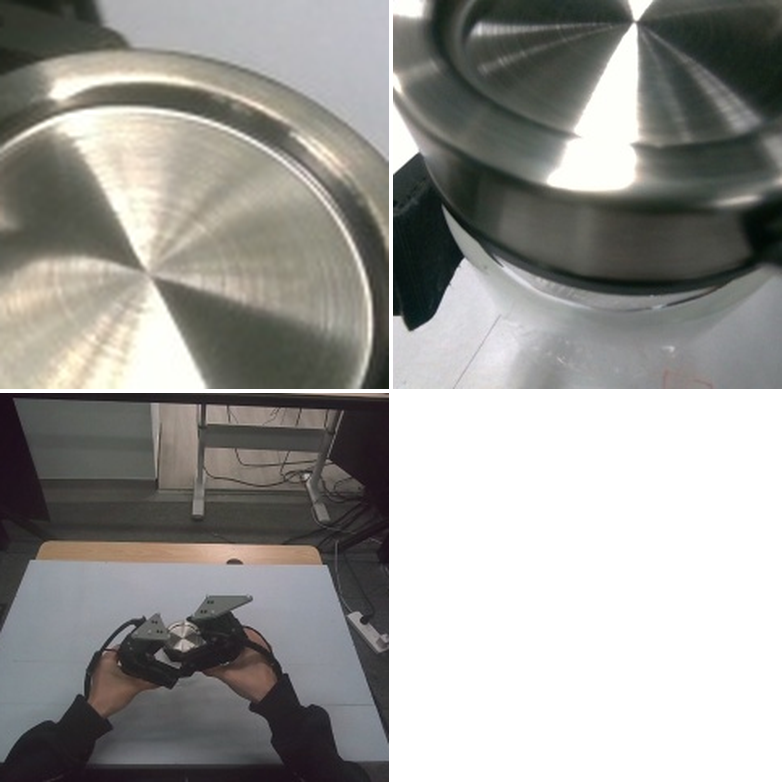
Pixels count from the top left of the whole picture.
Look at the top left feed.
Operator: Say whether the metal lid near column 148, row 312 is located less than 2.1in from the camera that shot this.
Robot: no
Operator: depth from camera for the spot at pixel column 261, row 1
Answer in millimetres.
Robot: 349
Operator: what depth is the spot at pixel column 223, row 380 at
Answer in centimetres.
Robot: 7.6
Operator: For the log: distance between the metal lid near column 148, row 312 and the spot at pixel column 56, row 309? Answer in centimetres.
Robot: 1.0
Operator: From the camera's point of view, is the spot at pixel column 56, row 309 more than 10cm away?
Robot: no
